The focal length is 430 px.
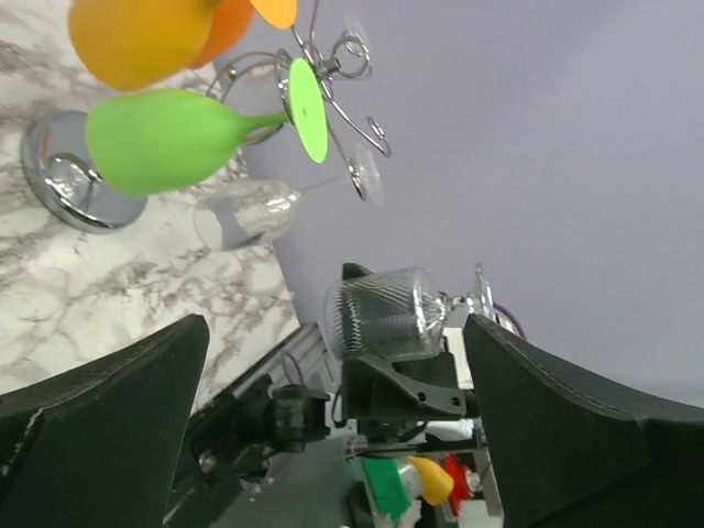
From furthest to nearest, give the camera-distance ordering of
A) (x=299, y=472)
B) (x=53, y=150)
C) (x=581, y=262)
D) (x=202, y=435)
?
(x=299, y=472), (x=581, y=262), (x=202, y=435), (x=53, y=150)

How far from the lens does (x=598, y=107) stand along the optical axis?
0.645 m

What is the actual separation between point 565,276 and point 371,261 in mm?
349

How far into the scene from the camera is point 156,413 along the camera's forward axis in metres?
0.109

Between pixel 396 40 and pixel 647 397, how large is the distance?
768mm

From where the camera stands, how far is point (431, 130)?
0.742 meters

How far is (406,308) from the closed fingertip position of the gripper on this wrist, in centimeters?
16.3

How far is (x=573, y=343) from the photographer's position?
29.90 inches

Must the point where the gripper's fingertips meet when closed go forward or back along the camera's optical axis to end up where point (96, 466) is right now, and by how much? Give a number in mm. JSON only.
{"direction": "back", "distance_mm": 65}

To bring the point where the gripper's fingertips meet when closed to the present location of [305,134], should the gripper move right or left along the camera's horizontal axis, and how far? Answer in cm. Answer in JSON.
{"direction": "left", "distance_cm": 3.0}

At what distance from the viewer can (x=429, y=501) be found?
1031 millimetres

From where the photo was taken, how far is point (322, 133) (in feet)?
1.156

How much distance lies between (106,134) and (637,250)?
737mm

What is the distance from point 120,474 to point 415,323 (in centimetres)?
23.2

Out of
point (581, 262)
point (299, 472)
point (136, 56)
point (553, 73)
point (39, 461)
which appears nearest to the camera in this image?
point (39, 461)

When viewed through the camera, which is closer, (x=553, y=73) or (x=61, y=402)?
(x=61, y=402)

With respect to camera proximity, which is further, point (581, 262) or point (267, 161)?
point (267, 161)

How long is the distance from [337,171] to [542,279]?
1.385 ft

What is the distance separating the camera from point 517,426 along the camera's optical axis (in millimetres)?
102

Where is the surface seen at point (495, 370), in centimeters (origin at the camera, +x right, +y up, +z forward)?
(3.8, -2.7, 11.7)

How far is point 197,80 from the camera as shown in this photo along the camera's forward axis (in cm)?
74.9

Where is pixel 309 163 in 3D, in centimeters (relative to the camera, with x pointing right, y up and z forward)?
(-8.9, 20.6, 83.7)

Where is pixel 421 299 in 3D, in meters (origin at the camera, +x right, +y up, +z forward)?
(0.048, -0.022, 0.310)

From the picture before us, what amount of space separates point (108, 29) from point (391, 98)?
1.669 feet

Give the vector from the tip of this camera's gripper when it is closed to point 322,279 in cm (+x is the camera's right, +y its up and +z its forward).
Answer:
(-6.1, -0.3, 74.6)

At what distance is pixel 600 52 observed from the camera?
0.625m

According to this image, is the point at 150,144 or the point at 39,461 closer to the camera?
the point at 39,461
